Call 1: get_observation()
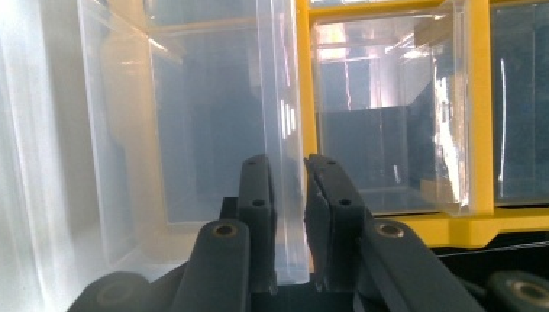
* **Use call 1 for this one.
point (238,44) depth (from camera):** 16.8 centimeters.
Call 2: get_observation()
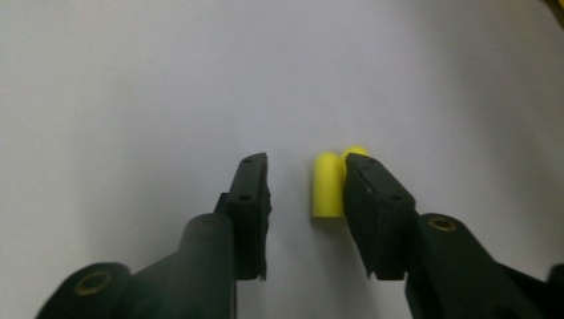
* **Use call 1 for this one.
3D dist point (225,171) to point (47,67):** 9.6 centimeters.
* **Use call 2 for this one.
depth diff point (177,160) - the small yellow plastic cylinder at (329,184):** 2.7 centimeters.
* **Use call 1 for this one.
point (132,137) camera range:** 16.7 centimeters.
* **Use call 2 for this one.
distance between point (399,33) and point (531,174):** 8.3 centimeters.
